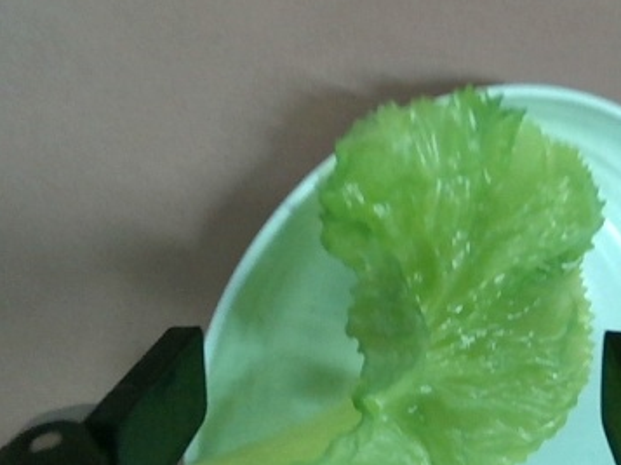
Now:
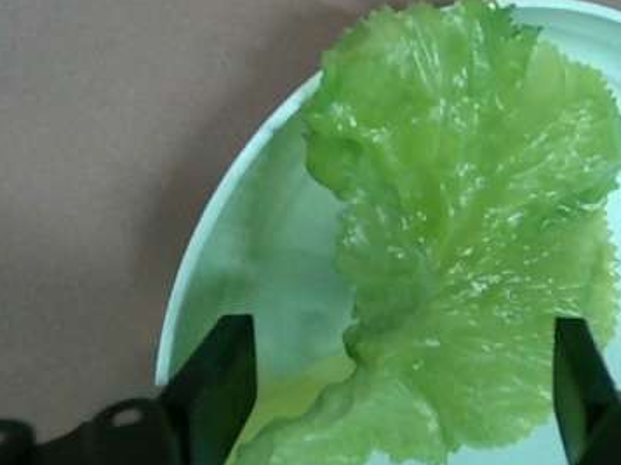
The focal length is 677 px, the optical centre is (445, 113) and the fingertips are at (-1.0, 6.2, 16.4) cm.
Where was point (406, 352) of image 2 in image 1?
[403, 398]
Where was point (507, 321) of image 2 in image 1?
[492, 370]
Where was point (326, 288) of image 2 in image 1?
[336, 348]
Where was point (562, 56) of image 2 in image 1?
[544, 136]
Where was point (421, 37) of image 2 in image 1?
[422, 128]
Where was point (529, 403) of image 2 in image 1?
[510, 443]
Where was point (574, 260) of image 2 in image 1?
[553, 314]
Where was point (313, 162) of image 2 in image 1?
[328, 240]
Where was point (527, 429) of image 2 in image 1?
out of view
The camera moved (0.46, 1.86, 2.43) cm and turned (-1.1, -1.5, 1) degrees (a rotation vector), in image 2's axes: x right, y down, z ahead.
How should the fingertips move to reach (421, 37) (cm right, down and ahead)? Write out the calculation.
Match in image 1: (422, 128)
Lens distortion: small
With the camera's turn undone = (422, 128) rotated by (1.1, 1.5, -1) degrees = (440, 115)
Parallax in y = 115 − 37 = 78 px
Pixels from centre = 115 − 113 = 2 px
Depth = (focal length × move down − pixels from centre × move ahead) / parallax = (677 × 1.86 − 2 × 2.43) / 78 = (1259.22 − 4.86) / 78 = 1254.36 / 78 = 16.1 cm
Right of the camera = (x − centre x) × depth / focal length = (421 − 445) × 16.1 / 677 = -0.6 cm
Down from the camera = (y − centre y) × depth / focal length = (37 − 113) × 16.1 / 677 = -1.8 cm
Offset = (right, down, depth) − fingertips = (-0.6, -1.8, 16.1) − (-1.0, 6.2, 16.4) = (0.4, -8.0, -0.3) cm
Would closing now pinch that exact spot? no
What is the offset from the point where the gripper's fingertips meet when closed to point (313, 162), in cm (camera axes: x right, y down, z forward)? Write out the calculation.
Match in image 1: (328, 240)
Lens distortion: small
With the camera's turn undone = (328, 240) rotated by (1.1, 1.5, -1) degrees = (349, 228)
Parallax in y = 228 − 162 = 66 px
Pixels from centre = 228 − 113 = 115 px
Depth = (focal length × move down − pixels from centre × move ahead) / parallax = (677 × 1.86 − 115 × 2.43) / 66 = (1259.22 − 279.45) / 66 = 979.77 / 66 = 14.8 cm
Right of the camera = (x − centre x) × depth / focal length = (313 − 445) × 14.8 / 677 = -2.9 cm
Down from the camera = (y − centre y) × depth / focal length = (162 − 113) × 14.8 / 677 = 1.1 cm
Offset = (right, down, depth) − fingertips = (-2.9, 1.1, 14.8) − (-1.0, 6.2, 16.4) = (-1.9, -5.1, -1.6) cm
Would closing now pinch that exact spot? no
